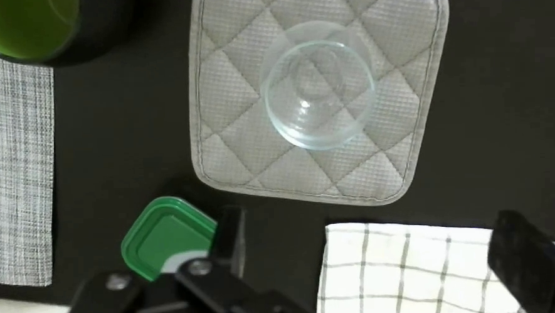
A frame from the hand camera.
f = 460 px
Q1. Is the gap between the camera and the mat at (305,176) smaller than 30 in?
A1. Yes

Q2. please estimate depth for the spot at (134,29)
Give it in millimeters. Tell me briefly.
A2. The distance between the lens and the spot at (134,29) is 399 mm.

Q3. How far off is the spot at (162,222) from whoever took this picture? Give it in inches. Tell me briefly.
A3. Relative to the camera, the spot at (162,222) sits at a depth of 16.8 in.

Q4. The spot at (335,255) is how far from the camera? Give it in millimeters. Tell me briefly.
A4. The spot at (335,255) has a depth from the camera of 457 mm.

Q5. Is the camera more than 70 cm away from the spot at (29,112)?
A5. No

